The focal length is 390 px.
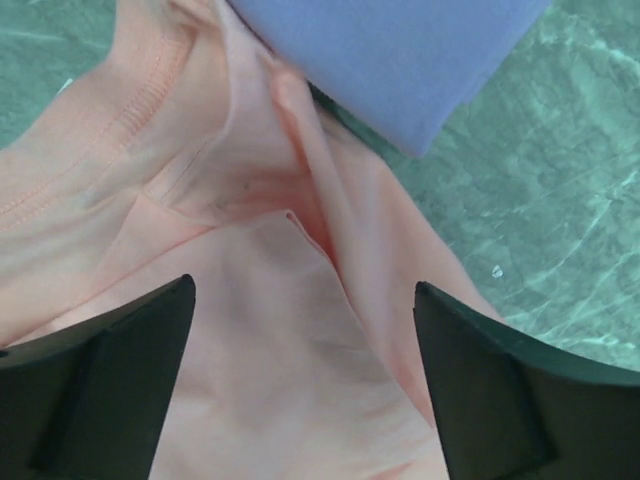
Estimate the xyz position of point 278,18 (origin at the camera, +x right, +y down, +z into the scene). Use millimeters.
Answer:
(-13, -72, 125)

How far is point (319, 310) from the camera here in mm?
206

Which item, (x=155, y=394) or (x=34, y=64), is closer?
(x=155, y=394)

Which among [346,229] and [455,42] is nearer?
[455,42]

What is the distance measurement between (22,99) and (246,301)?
127 mm

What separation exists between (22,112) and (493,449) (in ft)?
0.654

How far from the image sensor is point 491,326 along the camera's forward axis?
3.88 inches

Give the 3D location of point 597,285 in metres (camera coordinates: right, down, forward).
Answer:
(0.167, 0.026, 0.231)

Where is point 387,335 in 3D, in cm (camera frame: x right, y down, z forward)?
(3.7, 5.0, 21.1)

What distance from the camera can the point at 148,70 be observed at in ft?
0.523

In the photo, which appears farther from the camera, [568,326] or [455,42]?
[568,326]

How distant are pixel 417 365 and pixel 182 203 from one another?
0.153 meters

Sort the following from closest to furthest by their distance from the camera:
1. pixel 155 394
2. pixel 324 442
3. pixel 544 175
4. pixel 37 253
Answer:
pixel 155 394 → pixel 37 253 → pixel 544 175 → pixel 324 442

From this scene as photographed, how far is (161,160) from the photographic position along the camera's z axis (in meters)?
0.171

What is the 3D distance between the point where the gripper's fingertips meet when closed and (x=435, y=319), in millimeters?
51

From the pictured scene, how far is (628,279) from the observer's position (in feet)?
0.767

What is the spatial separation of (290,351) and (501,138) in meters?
0.154

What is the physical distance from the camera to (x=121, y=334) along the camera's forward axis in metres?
0.096

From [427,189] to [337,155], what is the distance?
5.0 centimetres

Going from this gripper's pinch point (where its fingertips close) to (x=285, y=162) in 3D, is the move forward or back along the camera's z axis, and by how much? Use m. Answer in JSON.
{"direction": "forward", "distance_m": 0.020}

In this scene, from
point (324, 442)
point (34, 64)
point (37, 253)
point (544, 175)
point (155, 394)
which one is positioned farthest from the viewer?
point (324, 442)

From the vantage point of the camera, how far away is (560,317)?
23.4cm

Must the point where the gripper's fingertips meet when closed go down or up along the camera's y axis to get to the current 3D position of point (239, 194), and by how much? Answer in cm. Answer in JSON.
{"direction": "up", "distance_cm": 4.0}

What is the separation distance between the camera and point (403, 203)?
0.623 feet

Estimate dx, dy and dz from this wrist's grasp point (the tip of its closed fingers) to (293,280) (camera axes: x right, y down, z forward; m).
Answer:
(-0.007, 0.001, 0.049)

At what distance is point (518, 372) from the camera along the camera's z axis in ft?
0.235

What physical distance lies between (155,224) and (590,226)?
0.758 feet
